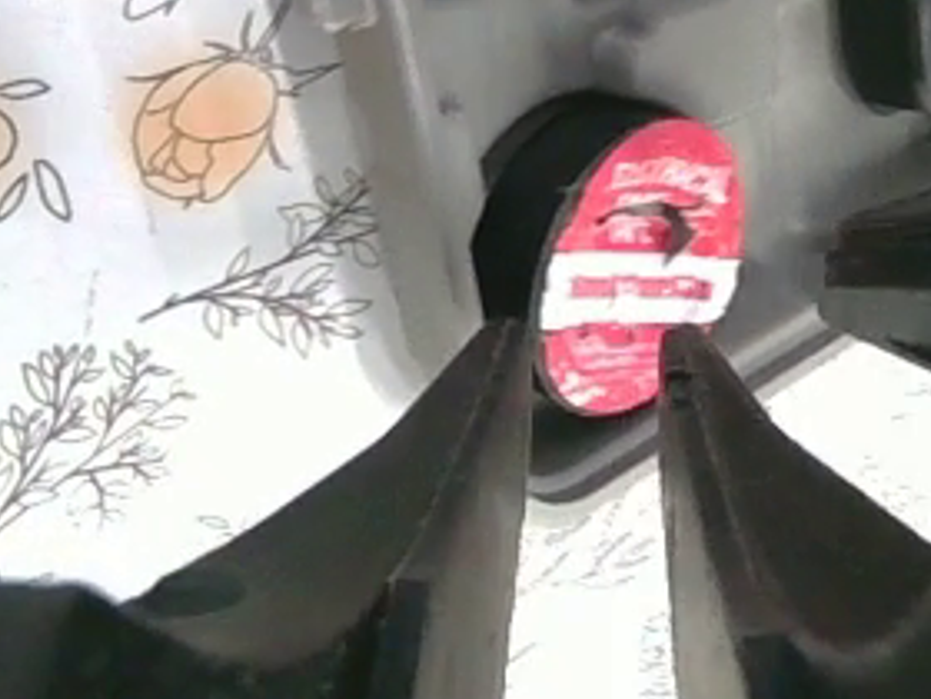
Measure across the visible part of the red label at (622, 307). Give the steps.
Actual size ≈ 4.2 cm
Edges: (569, 407), (715, 134)
Size in pixels = √((715 − 569)² + (407 − 134)²) = 310 px
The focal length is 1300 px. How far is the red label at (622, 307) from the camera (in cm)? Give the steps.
Depth = focal length × actual size / size in pixels = 1300 × 4.2 / 310 = 17.6 cm
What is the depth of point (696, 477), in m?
0.10
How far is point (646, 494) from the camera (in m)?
0.22
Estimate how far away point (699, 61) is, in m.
0.18
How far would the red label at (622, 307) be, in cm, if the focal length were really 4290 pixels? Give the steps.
Depth = focal length × actual size / size in pixels = 4290 × 4.2 / 310 = 58.1 cm
